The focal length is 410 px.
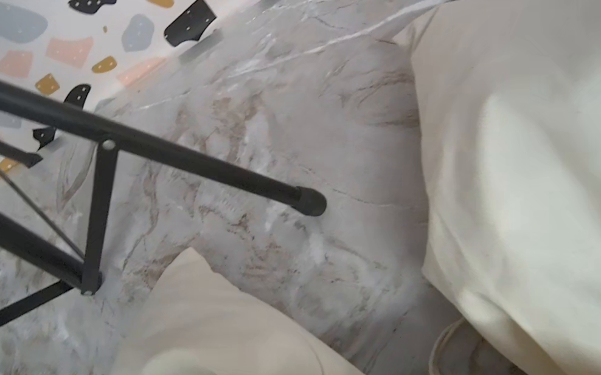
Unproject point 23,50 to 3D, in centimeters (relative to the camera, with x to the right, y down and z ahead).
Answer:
(-27.3, -12.7, 37.1)

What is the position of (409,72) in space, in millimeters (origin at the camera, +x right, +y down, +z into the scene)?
(82, -85, 356)

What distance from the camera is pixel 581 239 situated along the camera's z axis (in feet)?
0.630

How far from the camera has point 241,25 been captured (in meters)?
0.440

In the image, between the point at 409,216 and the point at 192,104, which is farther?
the point at 192,104

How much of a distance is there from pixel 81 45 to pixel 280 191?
28.0 cm

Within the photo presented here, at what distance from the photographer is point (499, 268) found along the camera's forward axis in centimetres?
19.7

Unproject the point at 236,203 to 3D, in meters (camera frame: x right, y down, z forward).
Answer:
(-0.054, 0.014, 0.326)

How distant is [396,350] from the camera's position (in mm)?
257

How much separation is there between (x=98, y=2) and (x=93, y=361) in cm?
31.3

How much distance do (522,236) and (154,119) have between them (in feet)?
1.058

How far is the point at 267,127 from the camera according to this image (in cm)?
35.8

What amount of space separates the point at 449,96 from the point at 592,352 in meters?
0.123

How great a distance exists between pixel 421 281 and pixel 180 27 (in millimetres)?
349

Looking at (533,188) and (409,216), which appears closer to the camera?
(533,188)

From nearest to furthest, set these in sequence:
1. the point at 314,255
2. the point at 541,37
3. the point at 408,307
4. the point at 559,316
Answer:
the point at 559,316, the point at 541,37, the point at 408,307, the point at 314,255

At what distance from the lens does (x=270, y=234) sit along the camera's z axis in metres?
0.308

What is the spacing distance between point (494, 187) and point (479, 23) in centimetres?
9.9

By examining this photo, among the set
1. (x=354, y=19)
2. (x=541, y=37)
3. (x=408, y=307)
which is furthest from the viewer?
(x=354, y=19)

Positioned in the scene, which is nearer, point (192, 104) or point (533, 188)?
point (533, 188)

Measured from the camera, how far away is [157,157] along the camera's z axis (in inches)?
8.78

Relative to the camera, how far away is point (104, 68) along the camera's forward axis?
1.405ft

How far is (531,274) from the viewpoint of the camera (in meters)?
0.193
